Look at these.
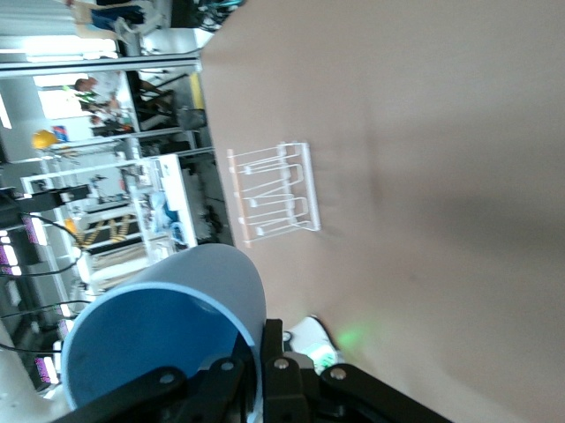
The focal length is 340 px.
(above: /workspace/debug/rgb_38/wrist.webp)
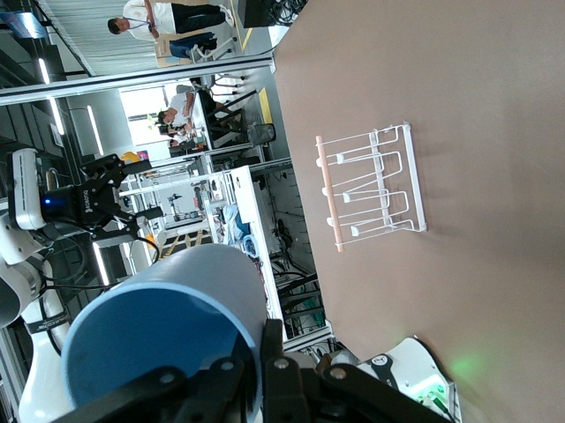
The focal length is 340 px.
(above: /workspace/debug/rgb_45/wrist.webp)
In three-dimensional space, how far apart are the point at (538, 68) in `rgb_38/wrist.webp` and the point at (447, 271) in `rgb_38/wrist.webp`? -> 32.1 centimetres.
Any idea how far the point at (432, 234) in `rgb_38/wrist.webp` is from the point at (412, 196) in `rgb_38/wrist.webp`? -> 7.4 centimetres.
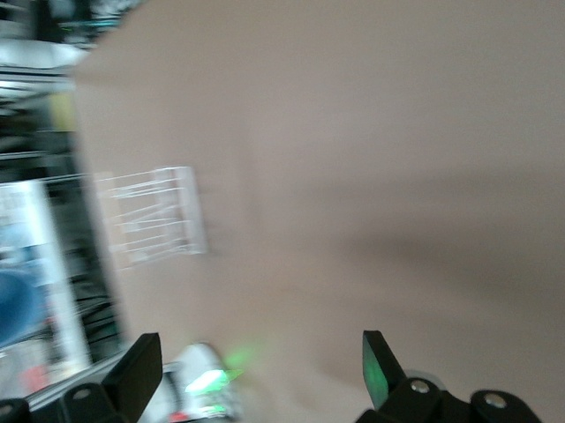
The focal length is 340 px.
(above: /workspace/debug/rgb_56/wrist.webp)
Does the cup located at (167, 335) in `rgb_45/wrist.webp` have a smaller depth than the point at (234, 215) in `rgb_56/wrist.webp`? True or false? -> True.
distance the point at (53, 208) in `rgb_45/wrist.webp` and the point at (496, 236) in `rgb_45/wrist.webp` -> 71.8 centimetres.
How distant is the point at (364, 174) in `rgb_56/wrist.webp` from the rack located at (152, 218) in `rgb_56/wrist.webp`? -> 77.2 centimetres.
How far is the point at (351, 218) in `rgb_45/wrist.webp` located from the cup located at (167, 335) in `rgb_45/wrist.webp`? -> 89.8 centimetres.
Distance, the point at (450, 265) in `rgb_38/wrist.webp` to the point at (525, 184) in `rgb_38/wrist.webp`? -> 18.4 centimetres.
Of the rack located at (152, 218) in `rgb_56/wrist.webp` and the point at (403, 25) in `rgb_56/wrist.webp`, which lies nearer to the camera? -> The point at (403, 25) in `rgb_56/wrist.webp`.
